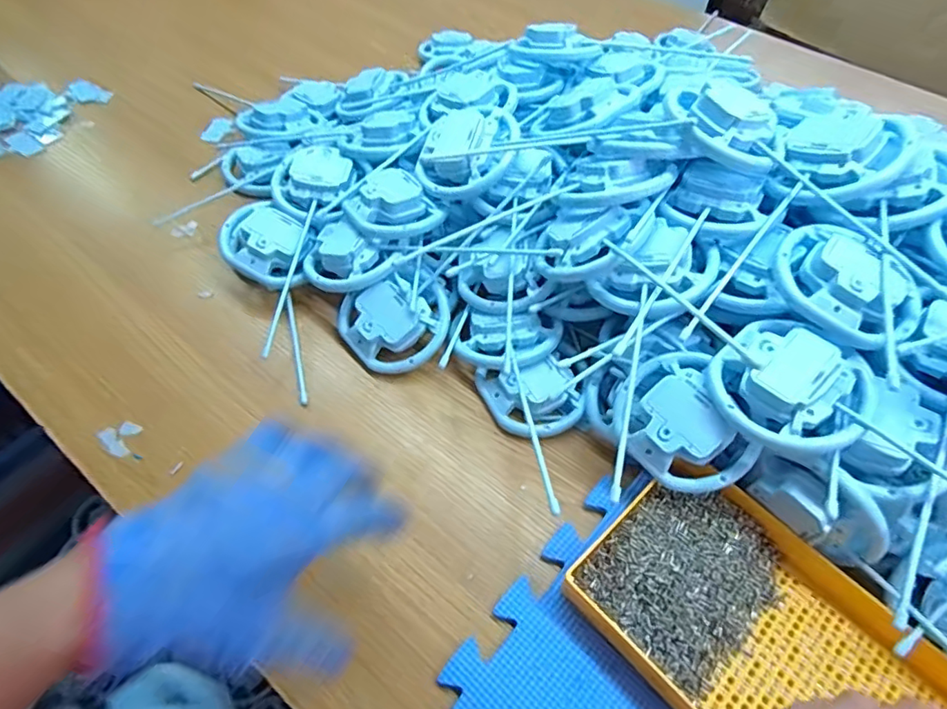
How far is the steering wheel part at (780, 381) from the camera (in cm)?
37.1
